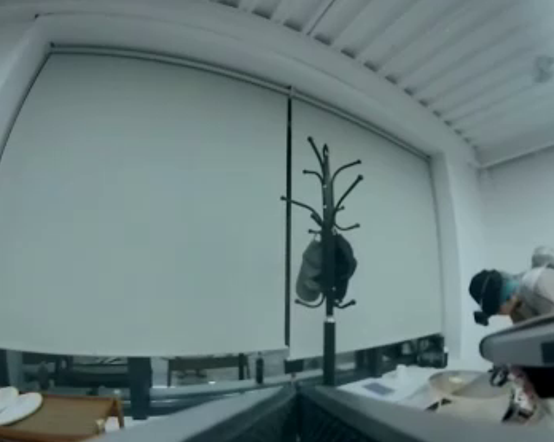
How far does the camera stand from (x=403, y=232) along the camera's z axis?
1.909 m

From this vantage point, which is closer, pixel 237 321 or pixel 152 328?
pixel 152 328

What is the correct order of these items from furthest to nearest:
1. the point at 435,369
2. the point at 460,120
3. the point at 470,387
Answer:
the point at 460,120 → the point at 435,369 → the point at 470,387

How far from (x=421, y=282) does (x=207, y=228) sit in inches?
71.57

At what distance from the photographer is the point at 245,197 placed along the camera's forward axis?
139.8cm

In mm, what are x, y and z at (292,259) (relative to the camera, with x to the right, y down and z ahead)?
(90, 230, 1409)

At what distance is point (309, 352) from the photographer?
1286 mm

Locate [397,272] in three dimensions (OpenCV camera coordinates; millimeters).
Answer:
(964, 393, 1758)

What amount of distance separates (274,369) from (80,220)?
1529mm

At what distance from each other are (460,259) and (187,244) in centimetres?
233.2

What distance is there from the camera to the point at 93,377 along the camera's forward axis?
103.7 centimetres

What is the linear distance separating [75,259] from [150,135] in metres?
0.752

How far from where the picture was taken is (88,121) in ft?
3.726

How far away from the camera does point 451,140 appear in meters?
2.292

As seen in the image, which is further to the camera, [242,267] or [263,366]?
[263,366]

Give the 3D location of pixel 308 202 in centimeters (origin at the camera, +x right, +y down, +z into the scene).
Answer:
(20.0, -12.1, 156.2)

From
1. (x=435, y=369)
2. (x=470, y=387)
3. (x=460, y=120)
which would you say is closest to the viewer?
(x=470, y=387)

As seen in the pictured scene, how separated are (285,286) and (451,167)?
2.248 metres

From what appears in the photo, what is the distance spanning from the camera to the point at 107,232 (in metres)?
1.048

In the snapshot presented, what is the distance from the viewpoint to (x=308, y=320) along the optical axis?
1.340 m

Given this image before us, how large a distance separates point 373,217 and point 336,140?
65.6 centimetres

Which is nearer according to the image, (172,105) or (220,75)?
(172,105)

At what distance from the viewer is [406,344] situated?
2.014 metres
